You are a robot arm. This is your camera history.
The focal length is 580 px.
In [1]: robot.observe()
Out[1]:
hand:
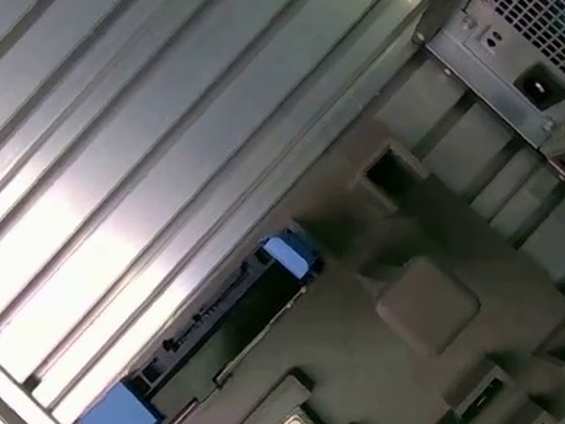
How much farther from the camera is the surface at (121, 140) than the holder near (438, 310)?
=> 0.159 m
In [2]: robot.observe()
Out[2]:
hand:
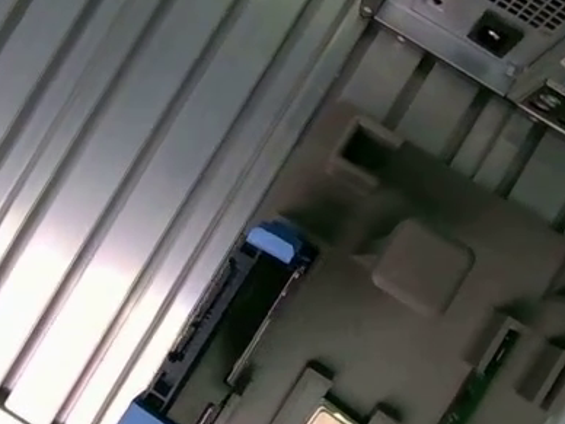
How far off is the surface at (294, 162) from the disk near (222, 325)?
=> 0.171 m
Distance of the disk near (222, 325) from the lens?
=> 0.195 m
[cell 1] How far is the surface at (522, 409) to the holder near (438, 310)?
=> 0.171 m
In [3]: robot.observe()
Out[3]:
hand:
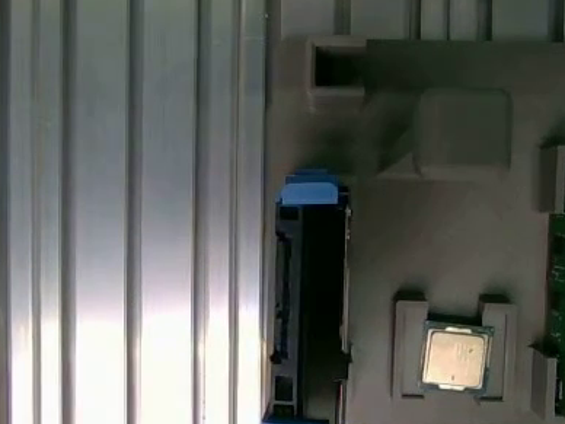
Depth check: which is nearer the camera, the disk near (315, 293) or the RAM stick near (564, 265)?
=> The disk
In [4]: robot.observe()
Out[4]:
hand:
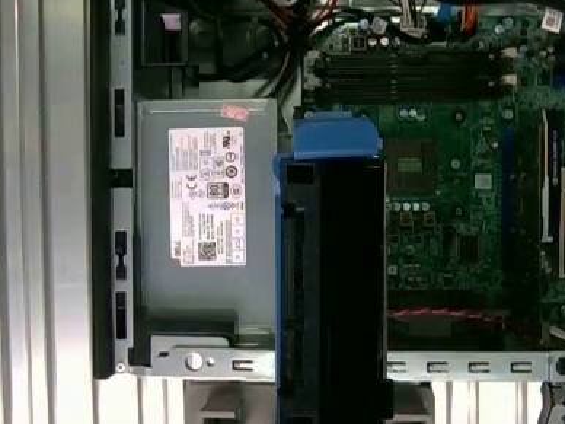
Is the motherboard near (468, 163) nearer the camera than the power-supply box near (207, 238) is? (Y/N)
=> N
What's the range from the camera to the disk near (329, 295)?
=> 0.128 m
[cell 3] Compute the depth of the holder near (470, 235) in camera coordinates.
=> 0.318 m
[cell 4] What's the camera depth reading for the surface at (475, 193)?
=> 0.452 m
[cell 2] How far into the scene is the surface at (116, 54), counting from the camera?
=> 0.363 m
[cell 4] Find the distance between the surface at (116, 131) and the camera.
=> 0.318 m
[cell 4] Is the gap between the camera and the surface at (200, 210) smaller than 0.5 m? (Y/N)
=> Y
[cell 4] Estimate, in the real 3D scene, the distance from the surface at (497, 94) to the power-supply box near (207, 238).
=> 0.266 m
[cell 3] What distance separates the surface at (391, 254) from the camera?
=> 0.321 m
